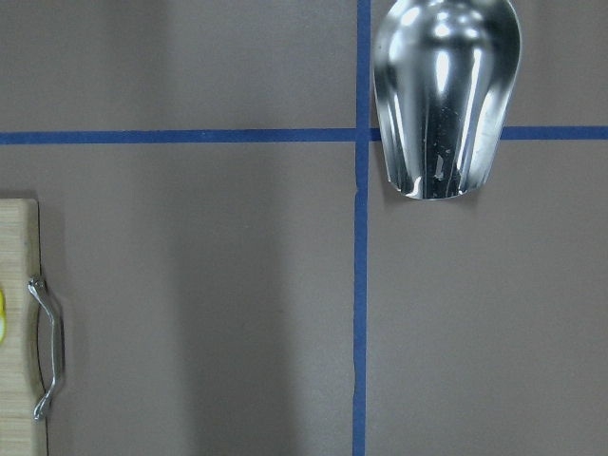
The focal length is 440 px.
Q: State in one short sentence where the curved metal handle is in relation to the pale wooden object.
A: The curved metal handle is on the right side of the pale wooden object.
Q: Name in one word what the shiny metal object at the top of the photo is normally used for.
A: Scooping
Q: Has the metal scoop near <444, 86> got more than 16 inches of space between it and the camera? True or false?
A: false
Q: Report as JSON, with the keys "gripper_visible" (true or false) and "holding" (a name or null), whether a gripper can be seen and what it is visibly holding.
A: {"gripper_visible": false, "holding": null}
